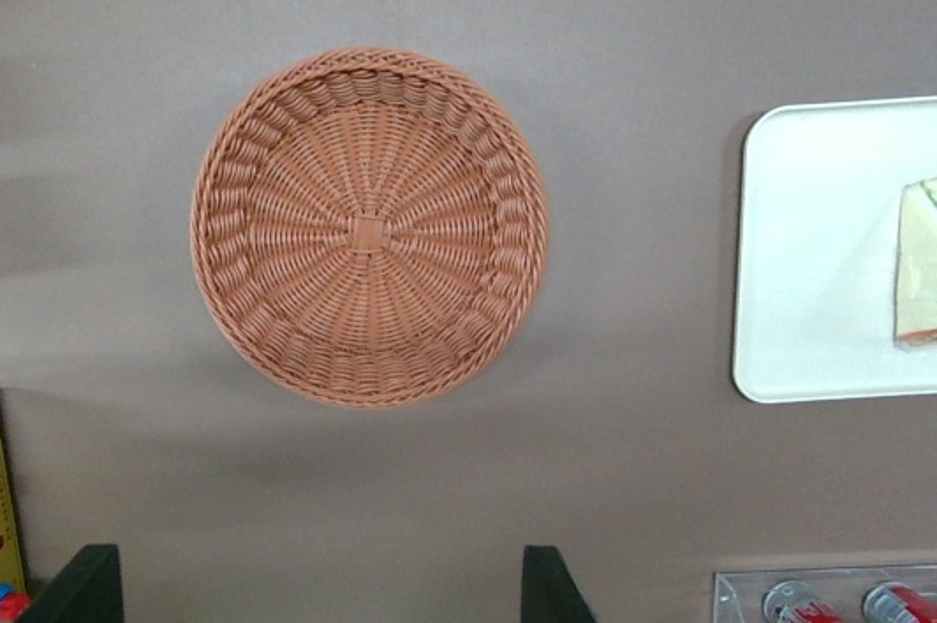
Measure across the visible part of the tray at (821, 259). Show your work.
Physical span ≈ 26.5 cm
Edges: (834, 104), (834, 398)
Apparent span = 398 − 104 = 294 px
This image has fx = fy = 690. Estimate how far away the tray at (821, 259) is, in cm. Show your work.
Distance from the camera = focal length × physical span ÷ apparent span = 690 × 26.5 ÷ 294 = 62.2 cm
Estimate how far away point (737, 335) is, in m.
0.625
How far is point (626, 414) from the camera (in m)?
0.645
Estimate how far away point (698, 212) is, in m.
0.604
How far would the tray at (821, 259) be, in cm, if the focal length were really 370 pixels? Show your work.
Distance from the camera = focal length × physical span ÷ apparent span = 370 × 26.5 ÷ 294 = 33.4 cm
